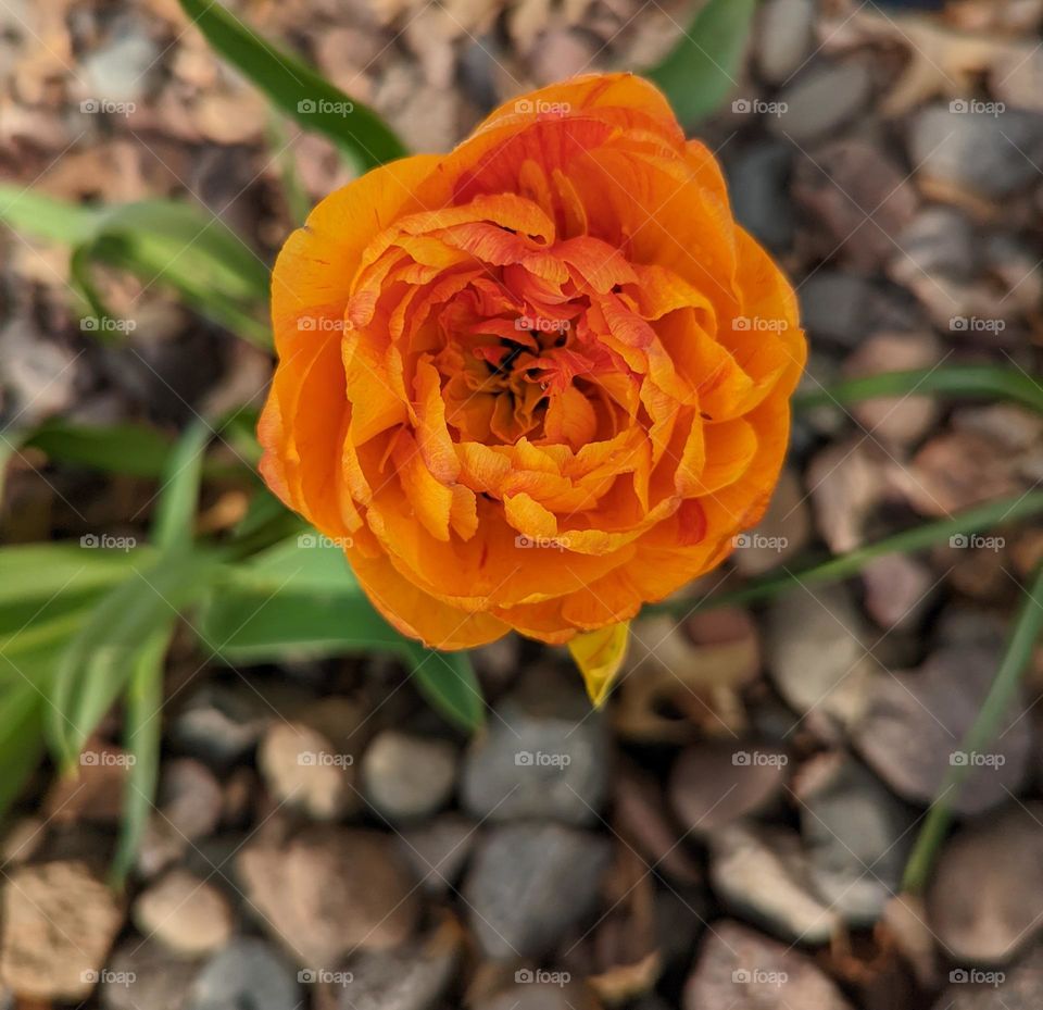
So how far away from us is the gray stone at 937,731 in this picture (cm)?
Roughly 30.2 centimeters from the viewpoint.
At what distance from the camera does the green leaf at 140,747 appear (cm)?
The camera is 29.0 centimeters from the green leaf at 140,747.
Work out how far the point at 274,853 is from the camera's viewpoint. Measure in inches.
It's 12.1 inches away.
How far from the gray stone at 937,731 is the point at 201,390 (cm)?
Around 18.6 centimeters.
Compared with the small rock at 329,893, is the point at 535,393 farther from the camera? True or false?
False.
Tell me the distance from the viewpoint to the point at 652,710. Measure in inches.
The depth is 12.5 inches.
